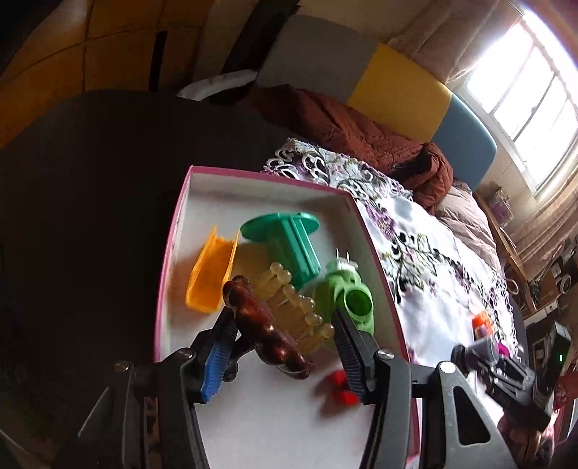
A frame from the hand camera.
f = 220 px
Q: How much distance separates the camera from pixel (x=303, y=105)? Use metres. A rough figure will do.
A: 0.56 metres
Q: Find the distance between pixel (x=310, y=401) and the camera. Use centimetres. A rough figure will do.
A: 14 centimetres
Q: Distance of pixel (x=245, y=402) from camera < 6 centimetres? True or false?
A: false
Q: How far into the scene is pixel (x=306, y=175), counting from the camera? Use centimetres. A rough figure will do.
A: 30 centimetres
